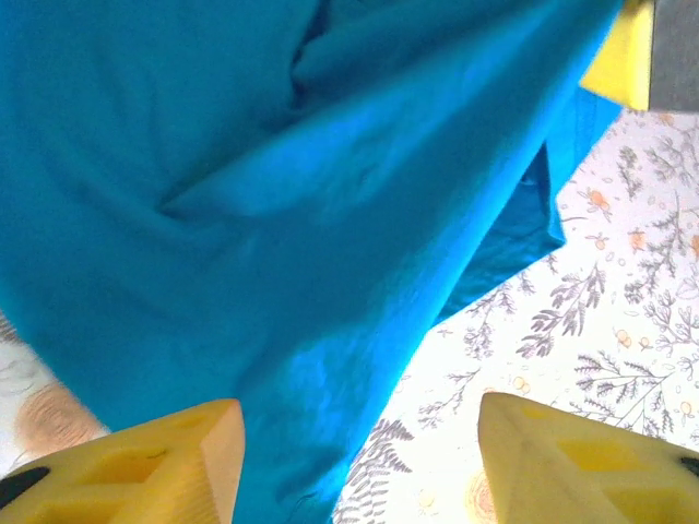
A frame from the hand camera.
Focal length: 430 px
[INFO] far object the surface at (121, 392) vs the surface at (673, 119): surface at (673, 119)
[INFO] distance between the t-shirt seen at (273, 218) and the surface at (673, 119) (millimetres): 412
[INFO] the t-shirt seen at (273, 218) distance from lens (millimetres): 230
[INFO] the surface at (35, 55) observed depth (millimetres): 268
